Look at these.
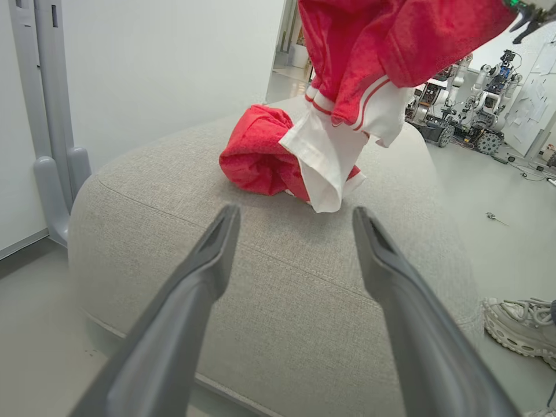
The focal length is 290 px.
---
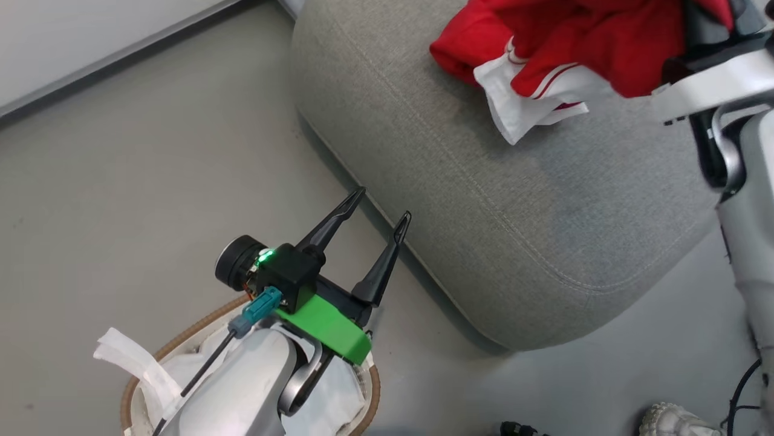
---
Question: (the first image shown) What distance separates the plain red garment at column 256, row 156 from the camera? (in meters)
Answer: 0.304m.

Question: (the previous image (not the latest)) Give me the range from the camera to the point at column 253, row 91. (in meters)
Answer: Its depth is about 1.261m.

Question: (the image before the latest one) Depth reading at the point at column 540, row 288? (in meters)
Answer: I'd say 1.034m.

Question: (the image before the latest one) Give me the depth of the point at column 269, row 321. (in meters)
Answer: The depth is 0.299m.

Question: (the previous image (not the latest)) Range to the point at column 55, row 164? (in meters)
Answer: Its depth is about 0.551m.

